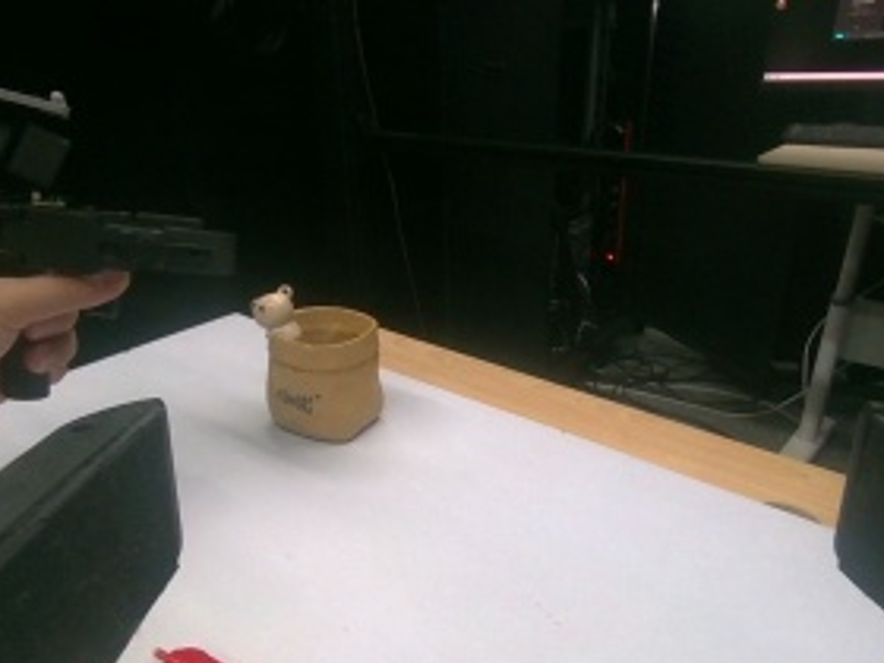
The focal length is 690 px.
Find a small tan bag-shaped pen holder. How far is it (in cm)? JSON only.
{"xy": [323, 389], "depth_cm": 47.0}
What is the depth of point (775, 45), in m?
1.439
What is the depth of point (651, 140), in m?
2.023
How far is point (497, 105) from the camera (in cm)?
152.8
